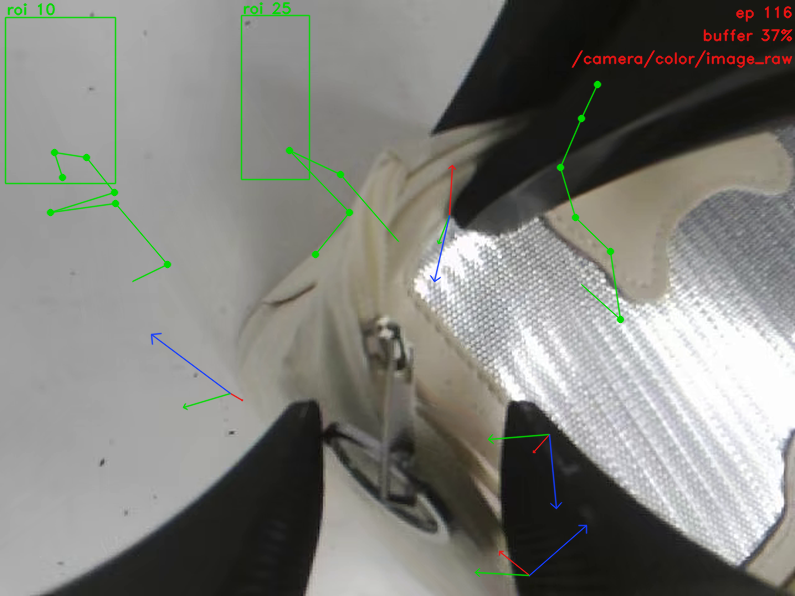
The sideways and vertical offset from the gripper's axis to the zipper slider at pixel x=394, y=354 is 0.003 metres to the left and 0.021 metres up.
